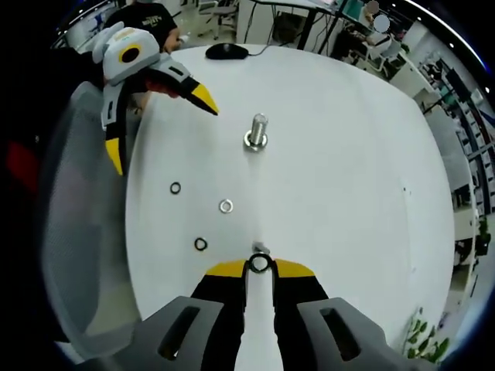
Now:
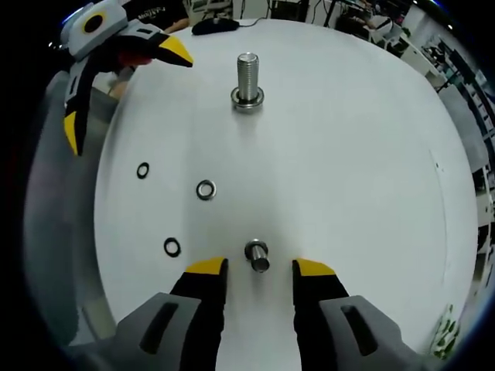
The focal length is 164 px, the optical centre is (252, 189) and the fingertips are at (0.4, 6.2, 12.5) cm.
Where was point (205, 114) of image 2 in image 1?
[223, 149]
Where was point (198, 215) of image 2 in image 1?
[220, 224]
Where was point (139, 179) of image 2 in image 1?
[172, 195]
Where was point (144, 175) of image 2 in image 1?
[177, 192]
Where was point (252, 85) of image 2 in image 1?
[260, 135]
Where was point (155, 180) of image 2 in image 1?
[185, 196]
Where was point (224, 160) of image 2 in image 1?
[238, 186]
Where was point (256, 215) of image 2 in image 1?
[259, 225]
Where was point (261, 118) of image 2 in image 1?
[265, 156]
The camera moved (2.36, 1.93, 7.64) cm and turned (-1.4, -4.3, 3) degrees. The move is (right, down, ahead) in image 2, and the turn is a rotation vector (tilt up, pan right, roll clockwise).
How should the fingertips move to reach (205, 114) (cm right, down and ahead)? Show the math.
In image 1: (223, 149)
Lens distortion: too large to triangulate
Depth ≈ 16.7 cm
Right of the camera ≈ -5.4 cm
Down from the camera ≈ -8.4 cm
Offset = (right, down, depth) − fingertips = (-5.4, -8.4, 16.7) − (0.4, 6.2, 12.5) = (-5.8, -14.6, 4.2) cm
If I closed now, would that point be between the fingertips? no
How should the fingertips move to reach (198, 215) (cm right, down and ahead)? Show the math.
In image 1: (220, 224)
Lens distortion: small
Corrected for the turn = (220, 224) rotated by (1.4, 4.3, -3) degrees = (234, 221)
Parallax in x = 234 − 198 = 36 px
Pixels from centre = 234 − 252 = -18 px
Depth = (focal length × move right − pixels from centre × move ahead) ÷ parallax = (164 × 2.36 − (-18) × 7.64) ÷ 36 = (387.04 − (-137.52)) ÷ 36 = 524.56 ÷ 36 = 14.6 cm
Right of the camera ≈ -5.1 cm
Down from the camera ≈ 2.4 cm
Offset = (right, down, depth) − fingertips = (-5.1, 2.4, 14.6) − (0.4, 6.2, 12.5) = (-5.5, -3.8, 2.1) cm
If I closed now, would that point be between the fingertips? no
